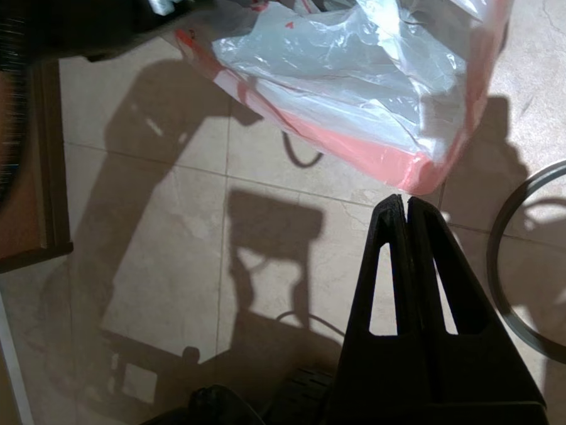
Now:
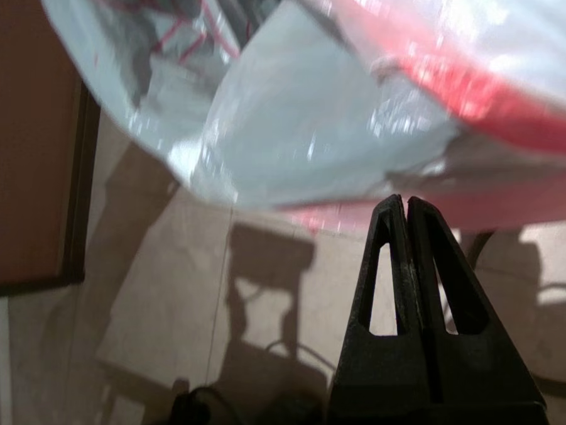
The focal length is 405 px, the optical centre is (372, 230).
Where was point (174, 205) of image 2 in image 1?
[162, 168]
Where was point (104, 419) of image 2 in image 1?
[117, 385]
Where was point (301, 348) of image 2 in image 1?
[313, 319]
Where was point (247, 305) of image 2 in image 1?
[252, 275]
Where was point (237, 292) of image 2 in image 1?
[240, 262]
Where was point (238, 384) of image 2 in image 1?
[250, 353]
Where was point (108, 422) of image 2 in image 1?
[121, 388]
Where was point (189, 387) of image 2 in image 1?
[199, 357]
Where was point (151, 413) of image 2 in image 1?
[164, 380]
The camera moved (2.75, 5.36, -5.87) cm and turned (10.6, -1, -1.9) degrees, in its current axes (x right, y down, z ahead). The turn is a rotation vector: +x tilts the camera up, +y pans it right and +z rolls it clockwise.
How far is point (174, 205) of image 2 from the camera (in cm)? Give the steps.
Same point in image 1: (162, 168)
Lens distortion: small
Corrected for the turn = (162, 168) rotated by (-10.6, 1, 1.9) degrees = (174, 237)
Disparity in y = 237 - 205 = 32 px
Pixels from centre = 237 - 230 = 7 px
Depth = (focal length · move down - pixels from centre · move ahead) / disparity = (405 · 5.36 - 7 · (-5.87)) / 32 = (2170.8 - (-41.09)) / 32 = 2211.89 / 32 = 69.1 cm
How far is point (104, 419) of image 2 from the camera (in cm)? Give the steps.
Same point in image 1: (117, 385)
Lens distortion: small
Corrected for the turn = (117, 385) rotated by (-10.6, 1, 1.9) degrees = (97, 467)
Disparity in y = 467 - 419 = 48 px
Pixels from centre = 467 - 230 = 237 px
Depth = (focal length · move down - pixels from centre · move ahead) / disparity = (405 · 5.36 - 237 · (-5.87)) / 48 = (2170.8 - (-1391.19)) / 48 = 3561.99 / 48 = 74.2 cm
